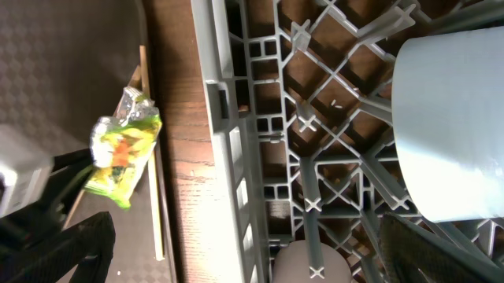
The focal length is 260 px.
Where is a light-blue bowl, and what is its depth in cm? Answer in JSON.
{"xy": [456, 118], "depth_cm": 11.9}
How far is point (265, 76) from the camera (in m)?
0.233
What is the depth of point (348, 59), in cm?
20.9
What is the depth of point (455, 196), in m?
0.127
